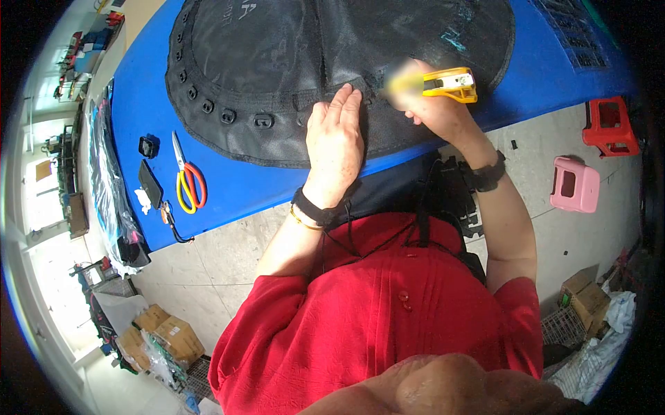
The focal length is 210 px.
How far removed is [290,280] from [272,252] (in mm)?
55

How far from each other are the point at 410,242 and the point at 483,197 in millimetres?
151

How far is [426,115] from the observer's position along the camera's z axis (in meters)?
0.219

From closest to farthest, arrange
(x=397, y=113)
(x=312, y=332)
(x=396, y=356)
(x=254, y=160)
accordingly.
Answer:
(x=396, y=356), (x=312, y=332), (x=397, y=113), (x=254, y=160)

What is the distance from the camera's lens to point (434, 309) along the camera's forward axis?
0.193 metres

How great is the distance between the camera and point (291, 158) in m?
0.337

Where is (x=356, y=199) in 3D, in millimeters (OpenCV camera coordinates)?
(52, -6, 420)

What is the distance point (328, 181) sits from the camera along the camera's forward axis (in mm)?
292

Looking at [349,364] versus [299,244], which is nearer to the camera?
[349,364]

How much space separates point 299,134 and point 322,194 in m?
0.105

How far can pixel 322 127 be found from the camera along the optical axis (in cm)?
26.8

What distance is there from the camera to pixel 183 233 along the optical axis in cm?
47.2

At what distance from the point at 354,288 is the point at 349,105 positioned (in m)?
0.232

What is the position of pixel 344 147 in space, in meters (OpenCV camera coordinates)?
(0.018, -0.070, 0.264)

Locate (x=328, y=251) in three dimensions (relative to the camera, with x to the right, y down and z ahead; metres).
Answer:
(-0.004, 0.092, 0.388)

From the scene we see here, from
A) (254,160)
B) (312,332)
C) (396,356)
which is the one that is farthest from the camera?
(254,160)

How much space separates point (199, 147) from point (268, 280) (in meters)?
0.321

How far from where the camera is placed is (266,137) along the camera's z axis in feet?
1.112

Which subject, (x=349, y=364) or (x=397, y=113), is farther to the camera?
(x=397, y=113)

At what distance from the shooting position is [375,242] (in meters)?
0.374

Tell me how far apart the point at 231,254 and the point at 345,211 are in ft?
4.257

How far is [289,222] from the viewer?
331mm

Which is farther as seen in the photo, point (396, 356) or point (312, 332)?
point (312, 332)
